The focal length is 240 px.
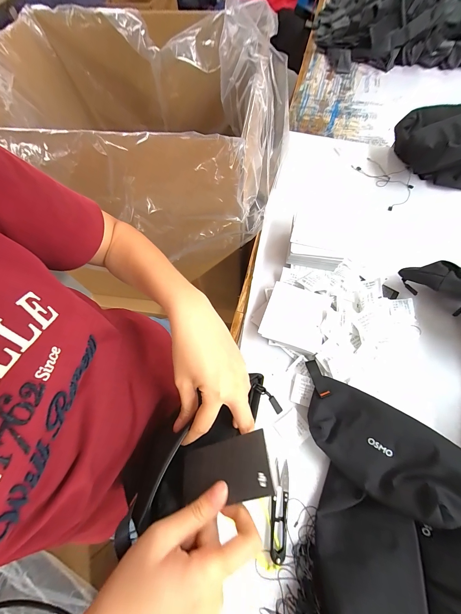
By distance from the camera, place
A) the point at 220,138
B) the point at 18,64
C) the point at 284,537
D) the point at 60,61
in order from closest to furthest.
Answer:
the point at 284,537, the point at 220,138, the point at 18,64, the point at 60,61

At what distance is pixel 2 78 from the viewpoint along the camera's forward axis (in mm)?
538

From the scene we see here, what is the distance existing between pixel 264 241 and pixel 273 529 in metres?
0.46

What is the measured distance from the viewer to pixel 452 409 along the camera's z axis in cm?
35.6

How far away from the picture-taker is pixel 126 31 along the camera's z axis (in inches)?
22.28

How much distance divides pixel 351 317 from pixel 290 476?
246 millimetres

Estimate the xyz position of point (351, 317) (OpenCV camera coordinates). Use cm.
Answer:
(19.4, 1.7, 38.0)

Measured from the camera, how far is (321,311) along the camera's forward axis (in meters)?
0.39

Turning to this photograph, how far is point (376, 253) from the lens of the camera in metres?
0.58

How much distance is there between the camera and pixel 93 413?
246 millimetres

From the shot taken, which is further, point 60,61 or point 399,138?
point 60,61

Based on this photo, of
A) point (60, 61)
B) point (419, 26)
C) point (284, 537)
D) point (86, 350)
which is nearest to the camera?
point (86, 350)

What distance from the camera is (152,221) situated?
1.474ft

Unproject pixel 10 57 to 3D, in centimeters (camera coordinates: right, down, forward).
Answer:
(-51.3, -58.2, 55.4)

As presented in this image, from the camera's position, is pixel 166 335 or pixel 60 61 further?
pixel 60 61

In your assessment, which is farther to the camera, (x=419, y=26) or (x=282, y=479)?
(x=419, y=26)

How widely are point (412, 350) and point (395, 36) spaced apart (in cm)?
134.7

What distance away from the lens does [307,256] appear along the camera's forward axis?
1.379ft

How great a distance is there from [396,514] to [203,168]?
0.52m

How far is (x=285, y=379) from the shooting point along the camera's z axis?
14.77 inches

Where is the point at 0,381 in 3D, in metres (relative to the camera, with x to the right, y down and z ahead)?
(-0.160, 0.052, 0.166)

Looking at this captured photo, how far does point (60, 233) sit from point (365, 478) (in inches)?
16.94

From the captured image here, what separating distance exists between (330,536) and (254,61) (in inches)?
28.44
